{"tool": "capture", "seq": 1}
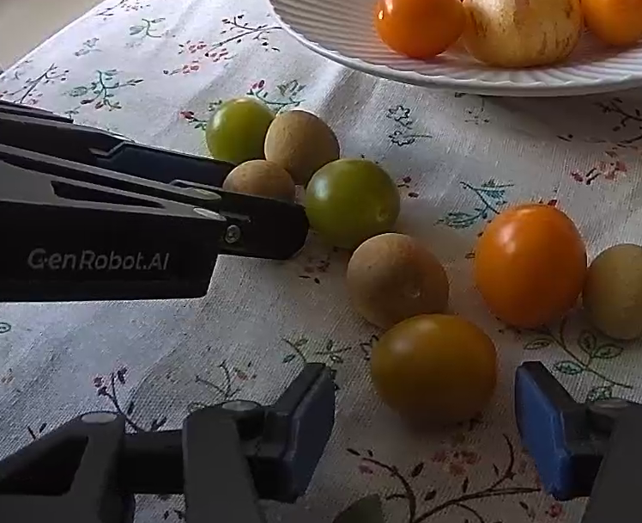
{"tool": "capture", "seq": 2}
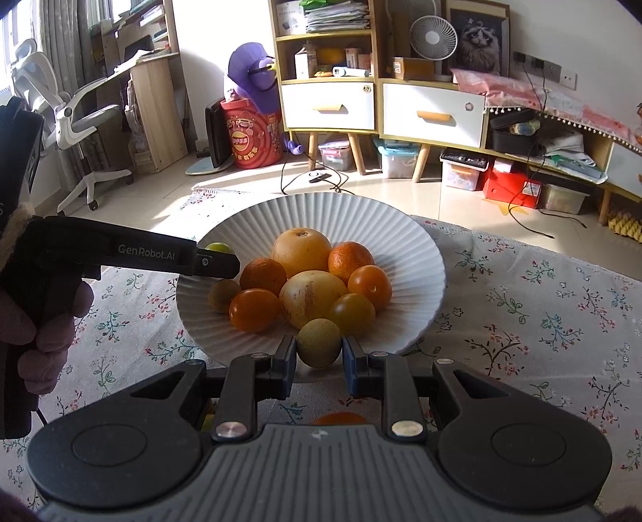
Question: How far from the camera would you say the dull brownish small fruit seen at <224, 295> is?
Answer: 198 mm

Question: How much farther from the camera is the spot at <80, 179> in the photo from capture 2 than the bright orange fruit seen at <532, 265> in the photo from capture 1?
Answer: 1241 mm

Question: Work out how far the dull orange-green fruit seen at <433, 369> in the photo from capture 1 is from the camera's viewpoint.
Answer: 146 mm

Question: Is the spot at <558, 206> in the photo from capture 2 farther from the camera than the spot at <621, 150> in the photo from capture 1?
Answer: yes

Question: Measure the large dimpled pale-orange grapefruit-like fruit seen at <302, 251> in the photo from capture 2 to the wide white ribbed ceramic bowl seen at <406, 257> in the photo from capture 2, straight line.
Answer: 84 mm

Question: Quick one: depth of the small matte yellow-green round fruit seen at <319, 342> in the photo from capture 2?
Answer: 128 mm

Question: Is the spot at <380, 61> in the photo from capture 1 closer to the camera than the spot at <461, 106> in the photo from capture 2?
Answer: yes

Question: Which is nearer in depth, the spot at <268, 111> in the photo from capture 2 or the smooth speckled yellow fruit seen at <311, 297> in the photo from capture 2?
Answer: the smooth speckled yellow fruit seen at <311, 297> in the photo from capture 2

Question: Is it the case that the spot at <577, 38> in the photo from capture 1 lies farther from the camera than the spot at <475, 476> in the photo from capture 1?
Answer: yes

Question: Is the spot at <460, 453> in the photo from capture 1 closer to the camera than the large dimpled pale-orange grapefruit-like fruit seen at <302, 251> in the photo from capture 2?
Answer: yes

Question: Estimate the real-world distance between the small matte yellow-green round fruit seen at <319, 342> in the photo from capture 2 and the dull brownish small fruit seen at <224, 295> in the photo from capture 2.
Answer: 96 mm

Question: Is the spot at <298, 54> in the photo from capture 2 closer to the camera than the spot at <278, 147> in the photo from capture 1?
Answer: no

